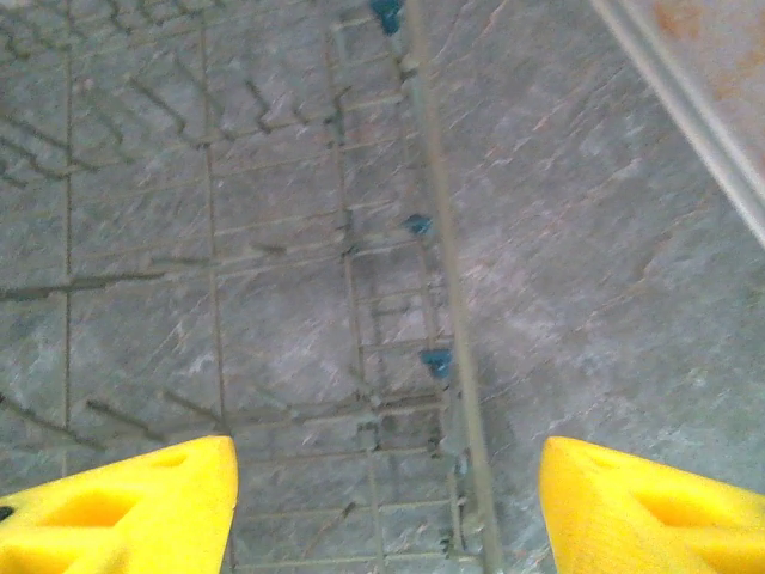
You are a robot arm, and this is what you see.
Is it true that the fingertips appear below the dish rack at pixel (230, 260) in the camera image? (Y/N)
Y.
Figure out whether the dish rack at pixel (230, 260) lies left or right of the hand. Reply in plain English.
Left, that's it.
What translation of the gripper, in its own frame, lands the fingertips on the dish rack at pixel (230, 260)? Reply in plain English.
Move 113 millimeters to the left, 59 millimeters down and 239 millimeters forward.
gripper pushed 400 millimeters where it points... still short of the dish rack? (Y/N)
N.
